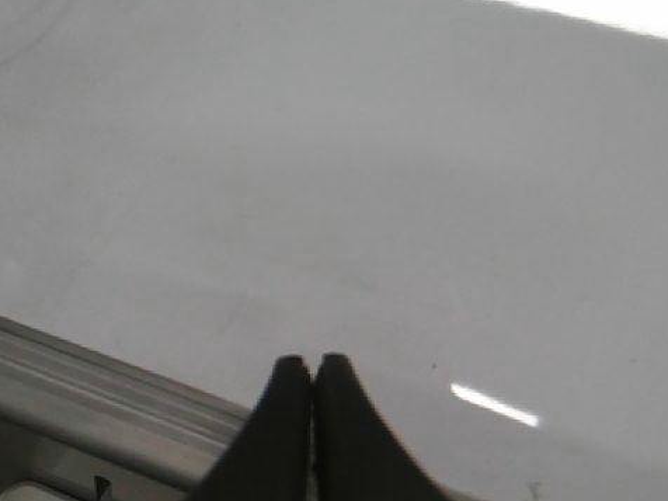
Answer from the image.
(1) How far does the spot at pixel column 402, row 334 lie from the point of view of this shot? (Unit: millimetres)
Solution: 167 mm
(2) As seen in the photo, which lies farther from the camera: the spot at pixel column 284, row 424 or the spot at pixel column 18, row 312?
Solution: The spot at pixel column 18, row 312
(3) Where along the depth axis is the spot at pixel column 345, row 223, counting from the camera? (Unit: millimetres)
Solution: 168 mm
